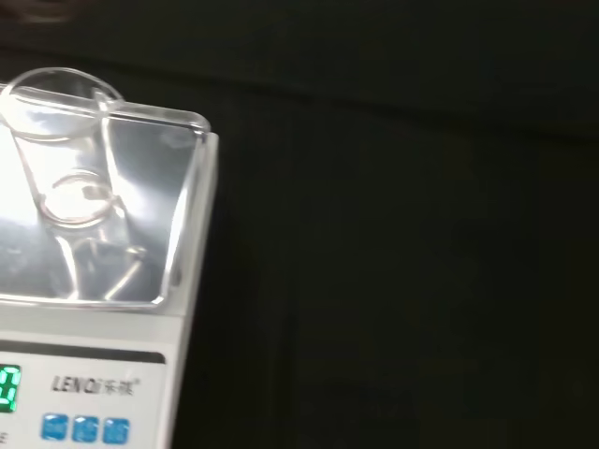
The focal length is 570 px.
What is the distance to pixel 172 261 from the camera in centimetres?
33.4

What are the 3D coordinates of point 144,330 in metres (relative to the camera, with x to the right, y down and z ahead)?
(-0.089, 0.060, 0.325)

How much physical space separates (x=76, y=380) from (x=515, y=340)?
0.30m

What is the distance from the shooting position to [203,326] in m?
0.39

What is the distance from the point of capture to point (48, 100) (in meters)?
0.39

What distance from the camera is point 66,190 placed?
14.07 inches

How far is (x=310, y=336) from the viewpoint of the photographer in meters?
0.40

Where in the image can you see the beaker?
[60, 178]

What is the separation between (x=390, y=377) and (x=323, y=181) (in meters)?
0.16

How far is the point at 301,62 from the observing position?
526 mm

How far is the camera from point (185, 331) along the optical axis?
33.8 cm

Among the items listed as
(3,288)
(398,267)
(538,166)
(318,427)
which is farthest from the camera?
(538,166)

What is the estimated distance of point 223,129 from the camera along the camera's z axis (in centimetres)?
47.4

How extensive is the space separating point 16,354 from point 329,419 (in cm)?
19.3

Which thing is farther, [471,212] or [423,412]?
[471,212]

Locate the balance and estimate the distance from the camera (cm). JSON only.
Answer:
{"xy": [149, 187], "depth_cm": 36.3}

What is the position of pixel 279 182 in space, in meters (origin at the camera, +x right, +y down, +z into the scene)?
(-0.018, -0.034, 0.459)

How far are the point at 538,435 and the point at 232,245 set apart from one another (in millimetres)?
251

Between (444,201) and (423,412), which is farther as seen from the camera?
(444,201)
